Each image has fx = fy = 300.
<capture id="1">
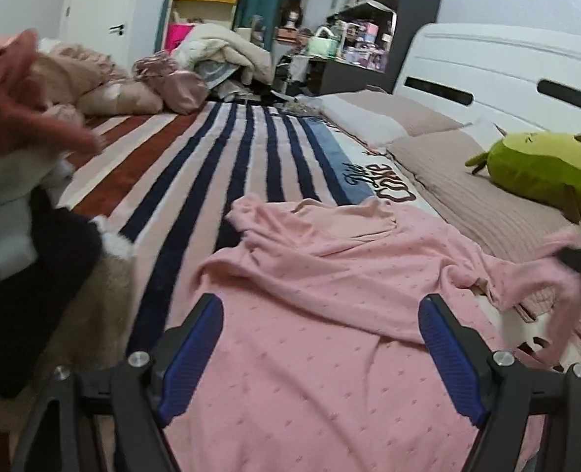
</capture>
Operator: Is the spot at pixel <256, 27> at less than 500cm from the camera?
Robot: Yes.
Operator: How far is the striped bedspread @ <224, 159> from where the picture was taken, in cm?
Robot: About 67.1cm.
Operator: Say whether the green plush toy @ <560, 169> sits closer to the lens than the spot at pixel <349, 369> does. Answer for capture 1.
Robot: No.
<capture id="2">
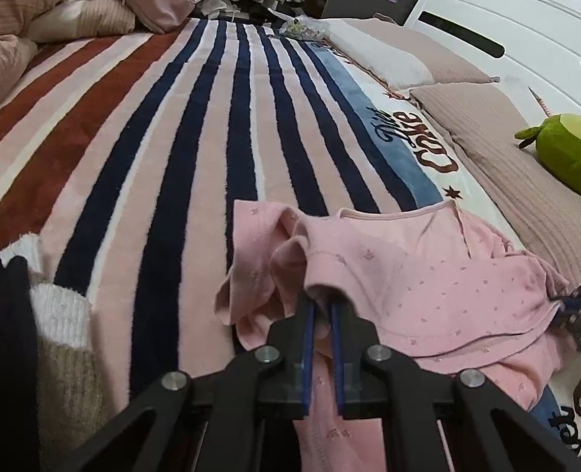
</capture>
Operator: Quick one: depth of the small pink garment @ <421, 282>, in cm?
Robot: About 23.4cm.
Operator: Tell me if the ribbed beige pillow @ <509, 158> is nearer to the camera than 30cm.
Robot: No.
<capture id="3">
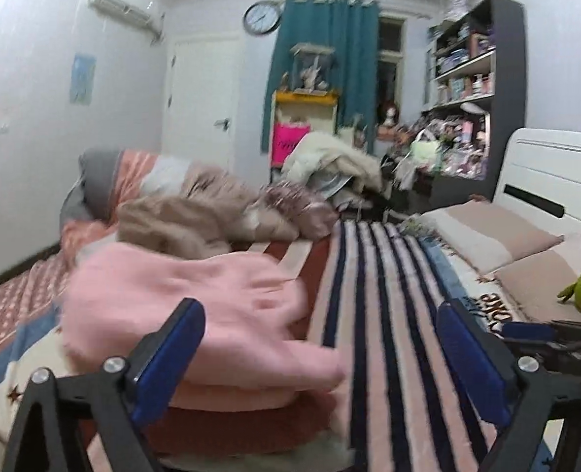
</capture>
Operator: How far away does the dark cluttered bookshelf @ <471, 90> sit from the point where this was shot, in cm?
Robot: About 166.0cm.
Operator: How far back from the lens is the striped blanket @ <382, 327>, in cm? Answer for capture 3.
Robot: About 70.2cm.
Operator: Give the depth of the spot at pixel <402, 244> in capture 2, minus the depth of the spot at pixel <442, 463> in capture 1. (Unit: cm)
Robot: 11.7cm.
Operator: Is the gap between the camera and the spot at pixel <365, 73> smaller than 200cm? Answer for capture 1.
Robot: Yes.
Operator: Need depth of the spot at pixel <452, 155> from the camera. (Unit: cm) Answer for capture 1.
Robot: About 68.0cm.
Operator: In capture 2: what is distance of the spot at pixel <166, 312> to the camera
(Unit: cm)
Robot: About 19.2cm.
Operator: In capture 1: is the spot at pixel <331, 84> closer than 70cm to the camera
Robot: No.
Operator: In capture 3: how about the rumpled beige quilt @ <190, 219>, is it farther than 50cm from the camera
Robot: Yes.
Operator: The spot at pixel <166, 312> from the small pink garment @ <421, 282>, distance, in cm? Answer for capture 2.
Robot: About 19.9cm.
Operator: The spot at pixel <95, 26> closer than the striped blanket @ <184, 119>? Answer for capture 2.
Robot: No.
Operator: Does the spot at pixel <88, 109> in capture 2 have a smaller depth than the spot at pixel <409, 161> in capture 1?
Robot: Yes.
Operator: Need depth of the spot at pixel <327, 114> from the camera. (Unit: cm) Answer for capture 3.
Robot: About 281.3cm.
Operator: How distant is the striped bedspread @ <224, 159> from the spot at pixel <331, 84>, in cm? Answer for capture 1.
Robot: About 104.3cm.
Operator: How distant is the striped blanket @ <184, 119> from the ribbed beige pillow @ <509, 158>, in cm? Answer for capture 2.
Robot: About 53.7cm.
